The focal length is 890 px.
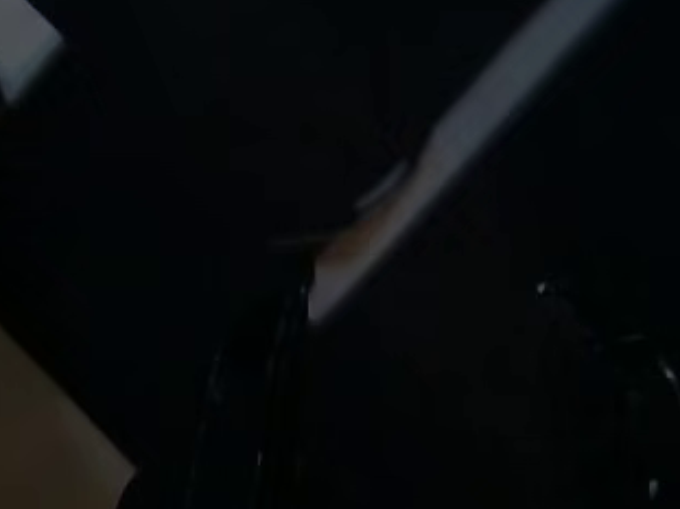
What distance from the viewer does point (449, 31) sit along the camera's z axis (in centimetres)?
62.6

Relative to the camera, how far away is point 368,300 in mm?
636

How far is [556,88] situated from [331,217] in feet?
0.60

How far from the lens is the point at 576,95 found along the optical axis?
1.984 ft

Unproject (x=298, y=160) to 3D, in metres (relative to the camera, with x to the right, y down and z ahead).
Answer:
(-0.030, -0.068, 0.643)

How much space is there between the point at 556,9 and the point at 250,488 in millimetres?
582

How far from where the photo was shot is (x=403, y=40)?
24.89 inches

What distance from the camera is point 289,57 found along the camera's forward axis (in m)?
0.65

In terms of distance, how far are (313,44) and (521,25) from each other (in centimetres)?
15.0

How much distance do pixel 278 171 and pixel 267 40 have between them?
99 mm

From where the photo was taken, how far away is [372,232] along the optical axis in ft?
2.08

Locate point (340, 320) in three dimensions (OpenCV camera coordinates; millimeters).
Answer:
(0, 47, 642)

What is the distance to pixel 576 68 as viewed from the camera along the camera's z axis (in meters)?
0.60

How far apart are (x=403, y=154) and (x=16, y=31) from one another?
12.95 inches

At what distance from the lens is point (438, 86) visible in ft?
2.05

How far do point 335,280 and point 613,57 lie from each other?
249 millimetres

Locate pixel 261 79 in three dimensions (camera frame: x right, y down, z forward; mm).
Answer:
(-58, -129, 655)

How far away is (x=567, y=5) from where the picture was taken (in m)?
0.61
